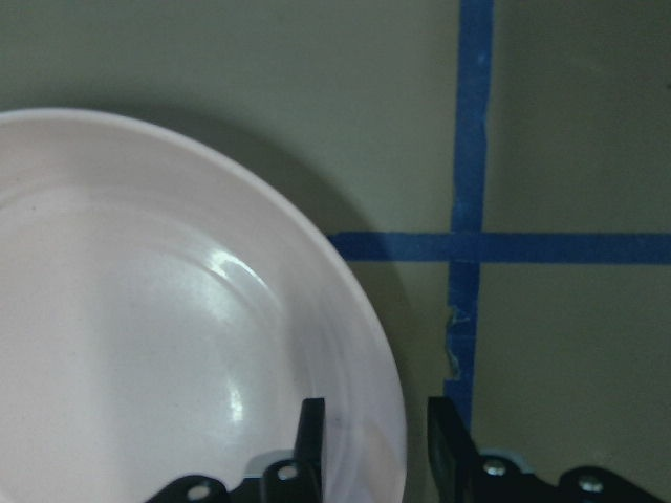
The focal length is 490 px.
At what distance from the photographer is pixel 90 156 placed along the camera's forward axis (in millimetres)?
143

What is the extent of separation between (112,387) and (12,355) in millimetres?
36

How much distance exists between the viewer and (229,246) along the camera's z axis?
154mm

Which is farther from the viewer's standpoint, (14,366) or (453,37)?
(14,366)

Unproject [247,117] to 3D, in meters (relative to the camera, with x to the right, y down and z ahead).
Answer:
(-0.029, -0.043, 0.154)

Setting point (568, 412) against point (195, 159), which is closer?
point (195, 159)

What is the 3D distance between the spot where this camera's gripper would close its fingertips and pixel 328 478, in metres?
0.025

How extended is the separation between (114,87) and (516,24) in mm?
126

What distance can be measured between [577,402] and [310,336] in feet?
0.307

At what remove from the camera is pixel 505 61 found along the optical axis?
0.474 ft

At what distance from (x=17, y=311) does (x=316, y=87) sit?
125mm

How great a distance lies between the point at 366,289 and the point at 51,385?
0.377ft

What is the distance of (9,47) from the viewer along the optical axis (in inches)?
6.17

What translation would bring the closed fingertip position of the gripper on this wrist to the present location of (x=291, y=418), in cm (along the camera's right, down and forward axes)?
(-2.8, -0.2, 0.4)

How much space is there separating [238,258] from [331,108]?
0.182 ft

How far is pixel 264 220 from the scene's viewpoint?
144 mm

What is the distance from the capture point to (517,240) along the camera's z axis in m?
0.155

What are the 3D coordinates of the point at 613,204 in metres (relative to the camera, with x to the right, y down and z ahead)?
(0.085, -0.015, 0.150)

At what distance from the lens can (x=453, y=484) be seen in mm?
121

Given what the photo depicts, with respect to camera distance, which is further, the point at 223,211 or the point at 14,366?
the point at 14,366

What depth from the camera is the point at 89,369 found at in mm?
168

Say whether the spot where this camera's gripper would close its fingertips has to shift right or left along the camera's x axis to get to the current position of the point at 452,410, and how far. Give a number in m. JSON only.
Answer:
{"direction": "right", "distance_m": 0.022}

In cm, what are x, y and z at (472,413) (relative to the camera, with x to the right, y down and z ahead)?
(4.7, 5.6, 16.9)

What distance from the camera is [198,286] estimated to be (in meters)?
0.159

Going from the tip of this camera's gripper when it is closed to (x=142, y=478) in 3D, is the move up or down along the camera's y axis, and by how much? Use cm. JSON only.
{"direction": "down", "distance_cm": 2.4}
